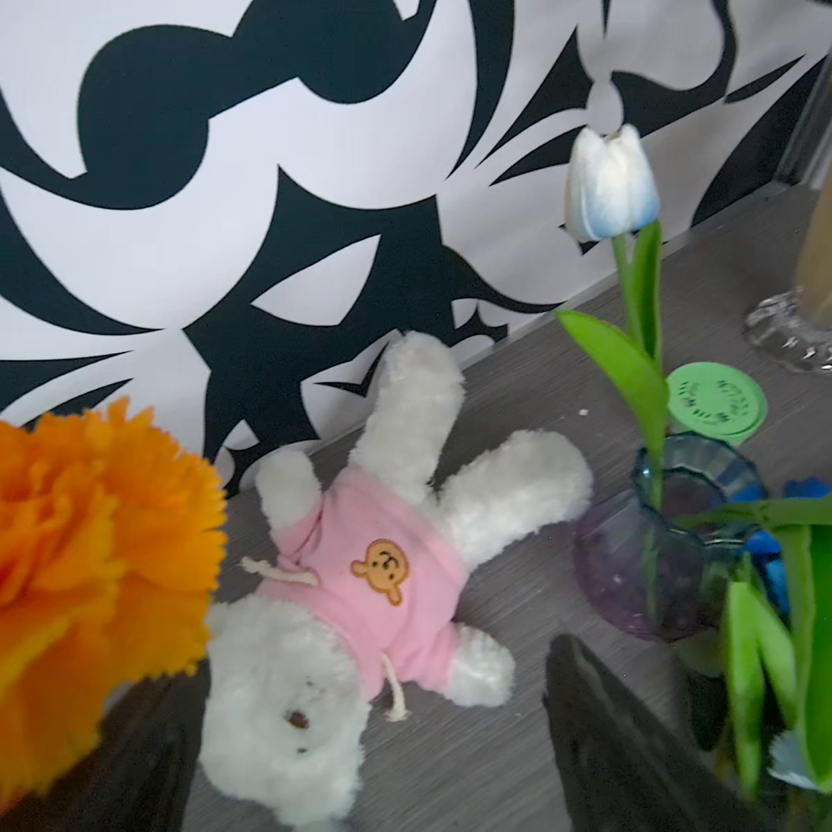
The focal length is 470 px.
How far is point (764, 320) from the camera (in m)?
0.431
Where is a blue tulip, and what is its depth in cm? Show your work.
Position in the image: (611, 180)
Endpoints: (566, 186), (653, 179)
Size in the image = sqrt((653 - 566)^2 + (186 - 179)^2) = 87 px
Physical size ≈ 3.8 cm
Distance from the camera = focal length * physical size / size in the image = 470 * 3.8 / 87 = 20.5 cm
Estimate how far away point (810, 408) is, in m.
0.397
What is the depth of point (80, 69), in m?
0.242
